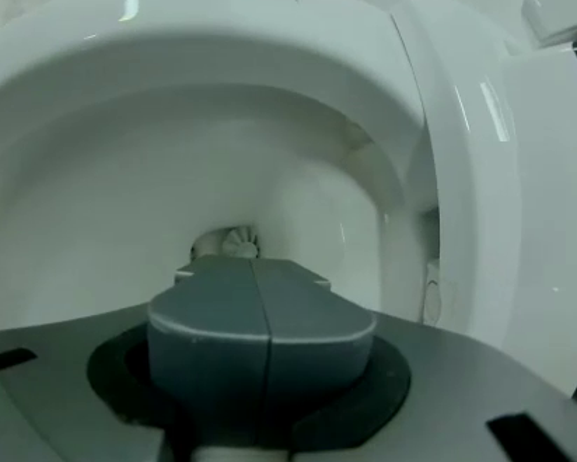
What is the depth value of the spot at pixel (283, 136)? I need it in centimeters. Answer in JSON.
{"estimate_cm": 17.9}
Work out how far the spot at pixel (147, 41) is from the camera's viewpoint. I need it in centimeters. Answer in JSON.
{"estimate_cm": 5.5}
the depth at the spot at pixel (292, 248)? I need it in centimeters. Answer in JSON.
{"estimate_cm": 26.9}
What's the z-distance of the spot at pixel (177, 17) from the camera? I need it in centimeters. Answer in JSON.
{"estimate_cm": 5.3}
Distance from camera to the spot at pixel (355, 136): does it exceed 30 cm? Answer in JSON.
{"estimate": false}
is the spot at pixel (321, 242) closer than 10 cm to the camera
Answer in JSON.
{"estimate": false}
